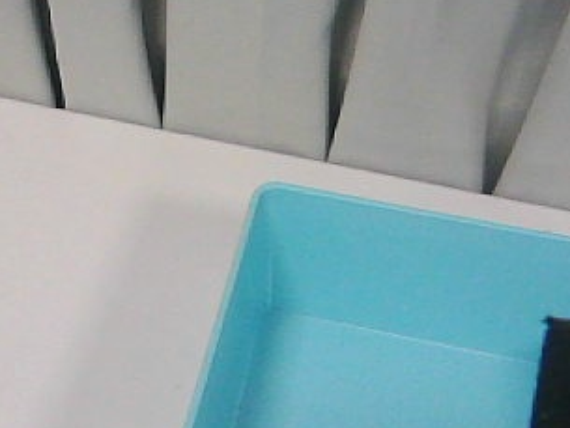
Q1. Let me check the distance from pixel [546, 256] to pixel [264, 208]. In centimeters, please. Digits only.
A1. 15.4

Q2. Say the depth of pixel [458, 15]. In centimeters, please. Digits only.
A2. 55.4

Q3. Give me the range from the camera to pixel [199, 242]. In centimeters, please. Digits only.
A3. 61.4

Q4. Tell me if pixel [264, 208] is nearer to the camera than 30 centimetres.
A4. No

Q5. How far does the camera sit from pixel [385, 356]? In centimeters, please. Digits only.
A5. 55.5

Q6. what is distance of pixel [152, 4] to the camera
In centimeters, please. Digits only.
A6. 60.9

